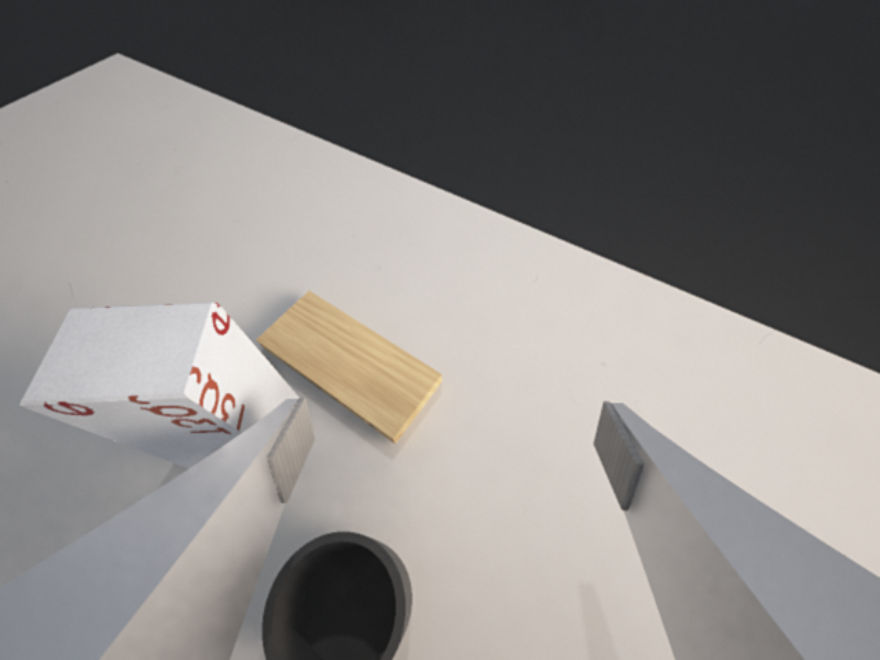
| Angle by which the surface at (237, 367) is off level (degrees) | 90 |
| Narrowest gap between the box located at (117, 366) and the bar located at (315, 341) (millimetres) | 8 |
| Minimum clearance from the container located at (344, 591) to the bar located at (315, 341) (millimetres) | 32 |
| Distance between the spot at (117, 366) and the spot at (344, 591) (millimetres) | 90 |
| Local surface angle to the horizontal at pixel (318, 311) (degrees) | 0 |
